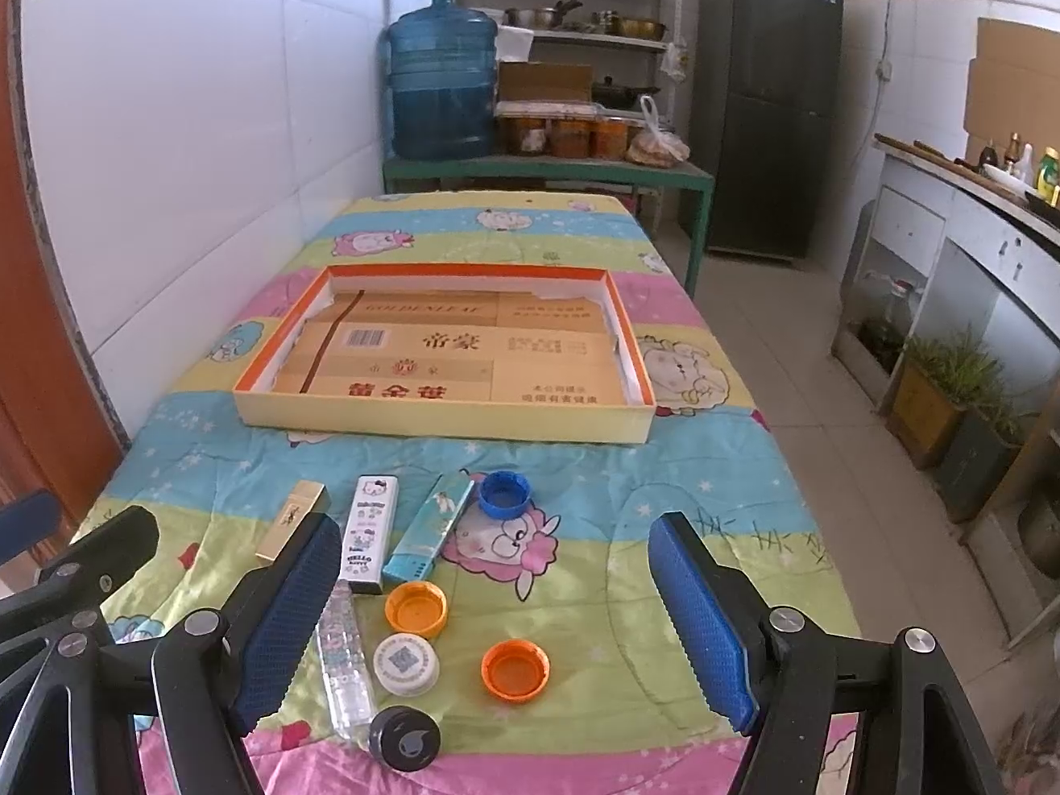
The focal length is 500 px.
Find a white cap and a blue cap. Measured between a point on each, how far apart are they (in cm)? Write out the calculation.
White cap: at (407, 666), depth ~ 19.8 cm
Blue cap: at (505, 491), depth ~ 29.7 cm
Offset in the image plane ~ 7.8 cm
Depth offset = 29.7 - 19.8 = 9.9 cm
Distance = sqrt(offset in the image plane**2 + depth offset**2) = sqrt(7.8**2 + 9.9**2) = 12.6 cm
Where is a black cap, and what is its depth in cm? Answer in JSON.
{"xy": [402, 735], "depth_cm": 16.3}
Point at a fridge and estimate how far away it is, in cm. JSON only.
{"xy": [769, 37], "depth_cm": 144.3}
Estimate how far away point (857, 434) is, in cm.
110.5
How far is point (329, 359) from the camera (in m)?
0.405
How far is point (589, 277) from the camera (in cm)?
49.8
